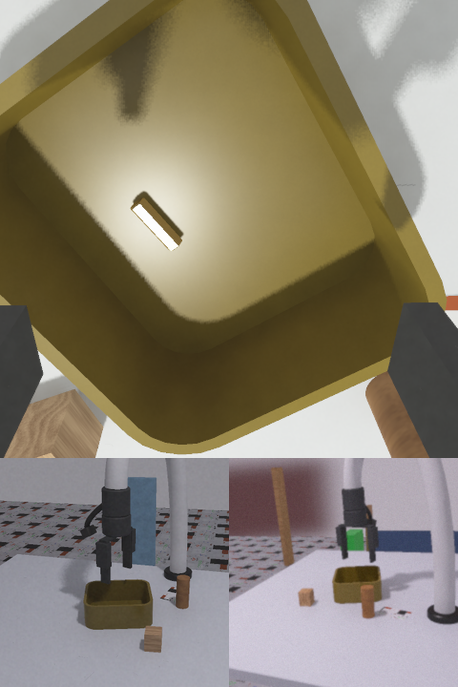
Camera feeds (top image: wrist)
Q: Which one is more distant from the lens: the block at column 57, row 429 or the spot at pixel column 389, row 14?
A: the block at column 57, row 429
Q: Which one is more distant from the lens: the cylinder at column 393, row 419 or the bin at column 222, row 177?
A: the cylinder
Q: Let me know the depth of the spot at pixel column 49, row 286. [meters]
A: Close to 0.190 m.
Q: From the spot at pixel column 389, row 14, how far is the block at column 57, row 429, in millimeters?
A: Close to 272 mm.
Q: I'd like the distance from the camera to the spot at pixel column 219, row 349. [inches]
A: 9.9 in.
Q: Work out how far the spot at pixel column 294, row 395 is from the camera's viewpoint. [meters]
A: It's 0.193 m away.
